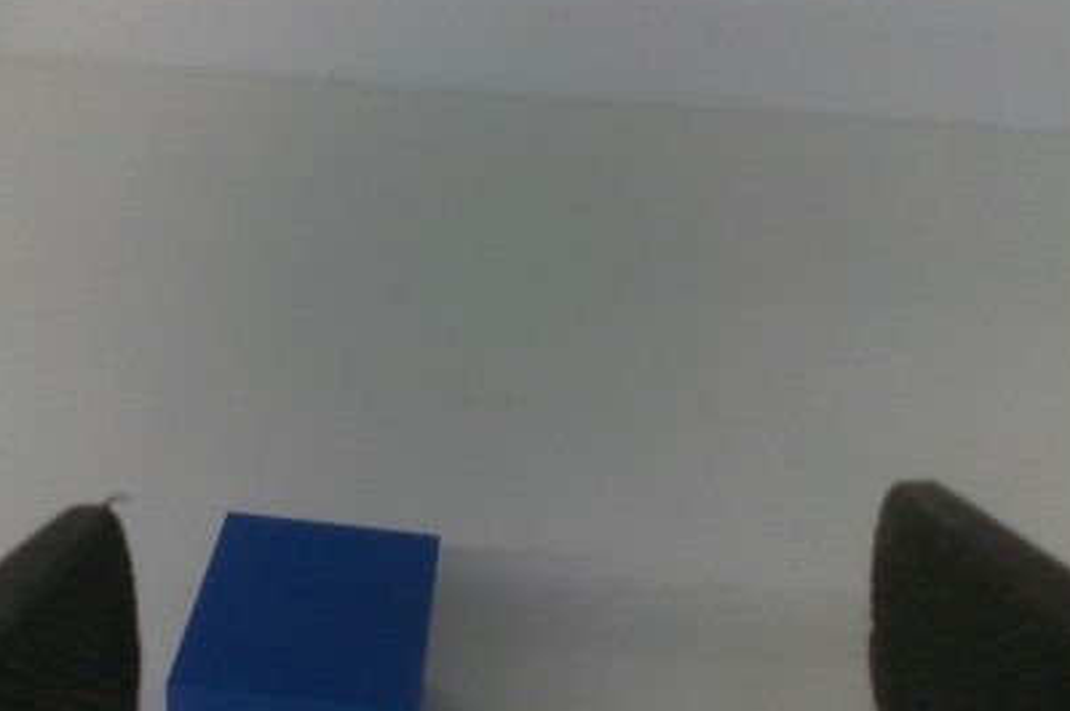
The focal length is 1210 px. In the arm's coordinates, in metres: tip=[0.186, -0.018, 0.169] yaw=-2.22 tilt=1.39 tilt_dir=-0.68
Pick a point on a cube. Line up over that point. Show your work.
Cube: pixel (306, 632)
Spot straight below the gripper: below the picture
Gap right in the picture ≈ -0.025 m
Gap up in the picture ≈ 0.094 m
Picture right, in the arm's axes = (cos(yaw), sin(yaw)) = (cos(-2.22), sin(-2.22)) = (-0.605, -0.797)
Picture up, in the arm's axes = (-sin(yaw), cos(yaw)) = (0.797, -0.605)
Move = gap right × picture right + gap up × picture up = -0.025 × (-0.605, -0.797) + 0.094 × (0.797, -0.605) = (0.090, -0.037) m
Target = tip + move = (0.186, -0.018) + (0.090, -0.037) = (0.276, -0.055) m
Length of the move = √(0.090² + (-0.037)²) = 0.097 m
Lined up to begin with (within 0.02 m)? 0.097 ≥ 0.02, so no
